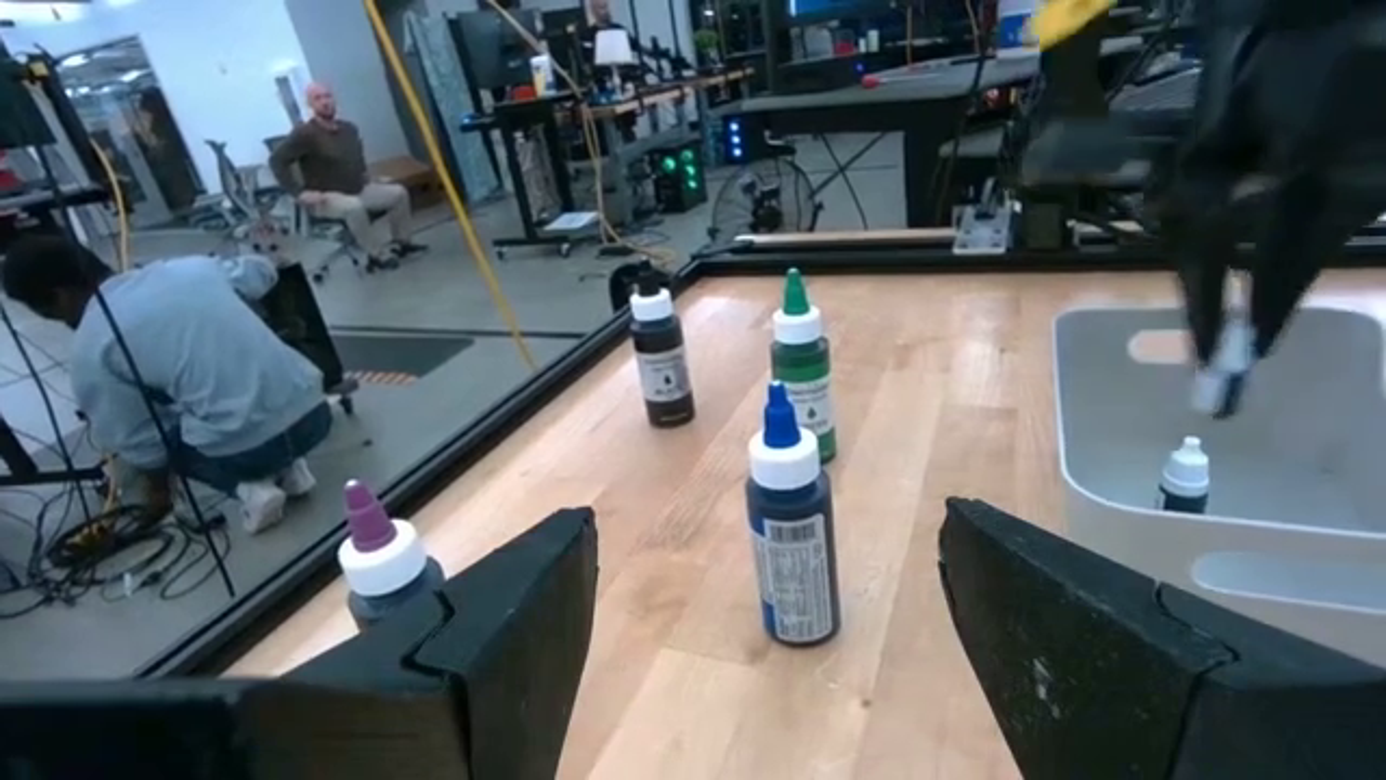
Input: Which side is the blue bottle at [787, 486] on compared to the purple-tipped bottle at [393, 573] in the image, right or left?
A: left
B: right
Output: B
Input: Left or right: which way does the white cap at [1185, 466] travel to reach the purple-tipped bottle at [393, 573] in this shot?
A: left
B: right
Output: A
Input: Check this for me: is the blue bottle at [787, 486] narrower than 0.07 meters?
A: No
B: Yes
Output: B
